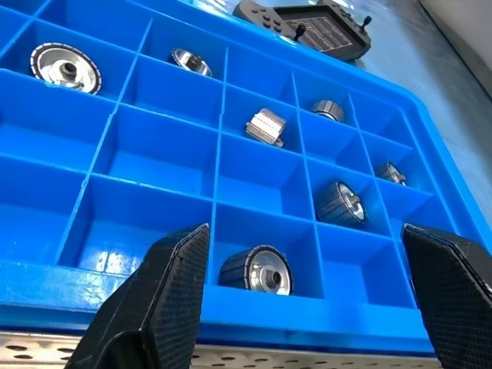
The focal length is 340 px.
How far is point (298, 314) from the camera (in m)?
0.128
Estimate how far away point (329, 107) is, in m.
0.253
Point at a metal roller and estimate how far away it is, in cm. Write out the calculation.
Location: (258, 268)
Opposite edges: (224, 262), (291, 272)
Apparent span = sqrt((291 - 224)^2 + (272 - 262)^2) = 68 px
Actual span ≈ 3.3 cm
Distance = focal length * actual span / apparent span = 340 * 3.3 / 68 = 16.5 cm
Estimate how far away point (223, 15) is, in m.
0.229
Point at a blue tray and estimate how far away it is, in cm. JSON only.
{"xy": [99, 155], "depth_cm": 15.2}
